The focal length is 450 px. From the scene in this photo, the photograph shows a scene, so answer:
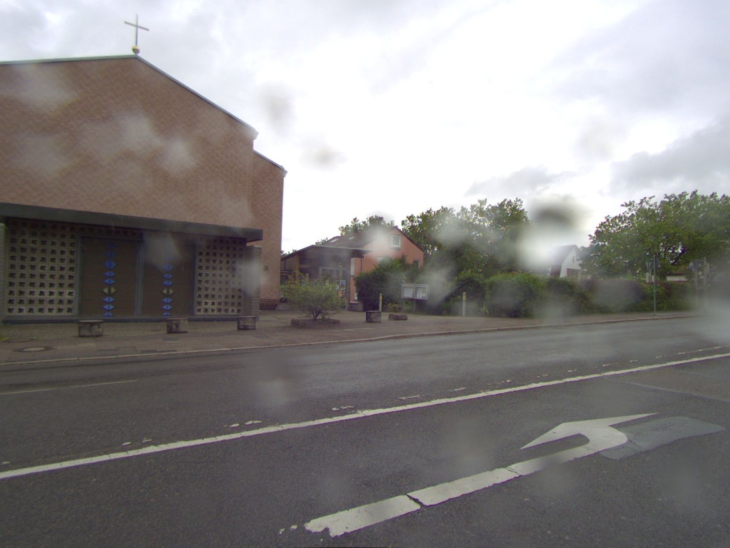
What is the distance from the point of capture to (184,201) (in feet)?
74.5

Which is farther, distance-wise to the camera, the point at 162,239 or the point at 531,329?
the point at 162,239

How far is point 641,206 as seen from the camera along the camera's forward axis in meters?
53.0

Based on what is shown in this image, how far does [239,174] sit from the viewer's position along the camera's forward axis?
2443 centimetres

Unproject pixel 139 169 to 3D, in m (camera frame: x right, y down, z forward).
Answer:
(-11.00, -4.87, 21.51)

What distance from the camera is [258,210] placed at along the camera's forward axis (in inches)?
1088

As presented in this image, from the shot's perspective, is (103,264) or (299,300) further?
(103,264)

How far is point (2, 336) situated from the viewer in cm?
1073

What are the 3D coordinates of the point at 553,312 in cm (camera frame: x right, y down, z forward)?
(938, 185, 2282)

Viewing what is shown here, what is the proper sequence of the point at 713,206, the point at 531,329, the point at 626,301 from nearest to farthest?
the point at 531,329 < the point at 626,301 < the point at 713,206

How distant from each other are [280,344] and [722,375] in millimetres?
8647

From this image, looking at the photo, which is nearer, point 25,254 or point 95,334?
point 95,334

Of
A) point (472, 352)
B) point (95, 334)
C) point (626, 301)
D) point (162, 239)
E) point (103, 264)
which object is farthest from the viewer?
point (626, 301)

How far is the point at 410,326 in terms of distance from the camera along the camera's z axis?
15.4 metres

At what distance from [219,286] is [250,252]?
2.12m

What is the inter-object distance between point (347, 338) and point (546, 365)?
20.5ft

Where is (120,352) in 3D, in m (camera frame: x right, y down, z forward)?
(-5.38, 1.66, 9.66)

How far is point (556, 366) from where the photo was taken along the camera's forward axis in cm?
779

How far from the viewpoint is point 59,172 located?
19600mm

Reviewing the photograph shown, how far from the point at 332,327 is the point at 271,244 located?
1468cm

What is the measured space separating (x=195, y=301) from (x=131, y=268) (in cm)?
287

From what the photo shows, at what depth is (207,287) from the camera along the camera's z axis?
64.9 feet

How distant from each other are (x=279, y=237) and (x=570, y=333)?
19.5 metres
